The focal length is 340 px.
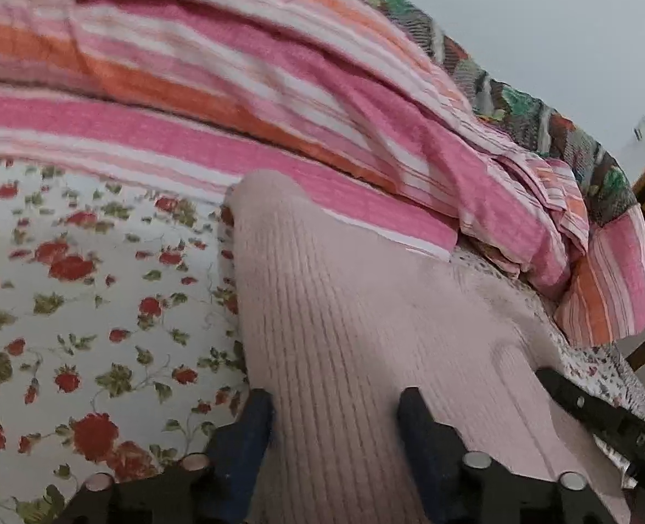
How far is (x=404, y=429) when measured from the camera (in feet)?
0.312

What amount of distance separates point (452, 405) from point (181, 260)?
0.543ft

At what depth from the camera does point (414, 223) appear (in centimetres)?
38.7

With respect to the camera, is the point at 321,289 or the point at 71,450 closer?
the point at 71,450

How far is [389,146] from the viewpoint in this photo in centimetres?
33.8

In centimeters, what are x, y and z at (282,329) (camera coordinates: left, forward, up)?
(1.6, 13.5, -2.7)

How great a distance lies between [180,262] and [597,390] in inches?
23.66

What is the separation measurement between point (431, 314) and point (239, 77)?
0.257 meters

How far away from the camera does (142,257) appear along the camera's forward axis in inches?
6.91

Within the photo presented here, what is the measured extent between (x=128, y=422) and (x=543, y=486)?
0.138 meters

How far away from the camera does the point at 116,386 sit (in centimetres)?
11.1

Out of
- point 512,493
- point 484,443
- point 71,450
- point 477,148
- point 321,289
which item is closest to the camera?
point 512,493

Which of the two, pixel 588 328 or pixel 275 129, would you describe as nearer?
pixel 275 129

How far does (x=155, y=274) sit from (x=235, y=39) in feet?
0.731

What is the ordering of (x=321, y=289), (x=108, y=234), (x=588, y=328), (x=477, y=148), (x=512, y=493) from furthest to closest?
(x=588, y=328) > (x=477, y=148) > (x=108, y=234) > (x=321, y=289) > (x=512, y=493)

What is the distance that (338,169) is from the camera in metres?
0.368

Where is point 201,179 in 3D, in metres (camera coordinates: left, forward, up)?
(0.097, 0.255, 0.069)

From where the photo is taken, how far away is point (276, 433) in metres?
0.104

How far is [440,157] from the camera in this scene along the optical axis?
13.76 inches

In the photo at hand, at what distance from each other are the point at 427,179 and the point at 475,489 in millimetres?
355

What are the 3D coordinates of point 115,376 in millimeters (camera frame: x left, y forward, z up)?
(86, 114, -44)

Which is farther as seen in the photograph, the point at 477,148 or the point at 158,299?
the point at 477,148

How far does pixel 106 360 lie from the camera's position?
0.117 metres
